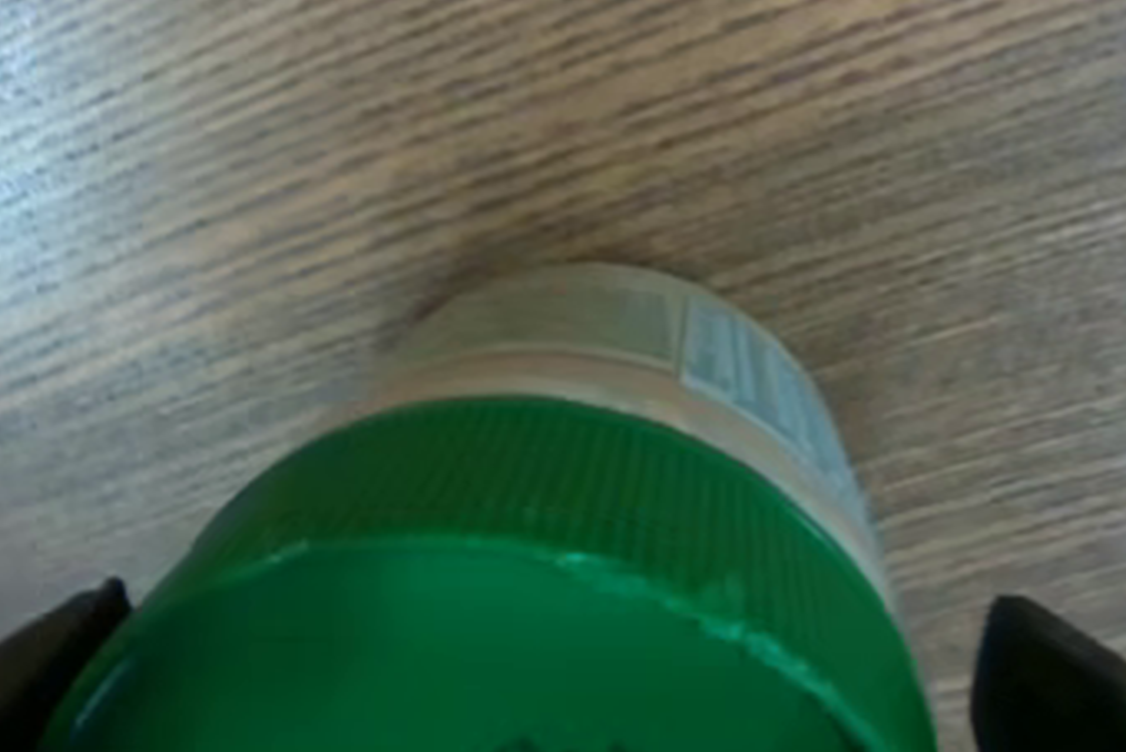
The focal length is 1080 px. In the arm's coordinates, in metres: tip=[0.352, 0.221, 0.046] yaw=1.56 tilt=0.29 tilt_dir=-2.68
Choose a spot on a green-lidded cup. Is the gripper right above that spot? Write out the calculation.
Green-lidded cup: at (518, 634)
Where the gripper would land: (610, 435)
Gap right in the image ≈ 0.003 m
Gap up in the image ≈ 0.018 m (measured parallel to the ground, though from here the point appears below the landing spot)
Image right, in the arm's axes = (cos(yaw), sin(yaw)) = (cos(1.56), sin(1.56)) = (0.011, 1.000)
Image up, in the arm's axes = (-sin(yaw), cos(yaw)) = (-1.000, 0.011)
Move = gap right * image right + gap up * image up = 0.003 * (0.011, 1.000) + 0.018 * (-1.000, 0.011) = (-0.018, 0.003) m
Target = tip + move = (0.352, 0.221) + (-0.018, 0.003) = (0.334, 0.224) m
Length of the move = sqrt((-0.018)^2 + 0.003^2) = 0.018 m
Lined up (within 0.02 m)? 0.018 < 0.02, so yes
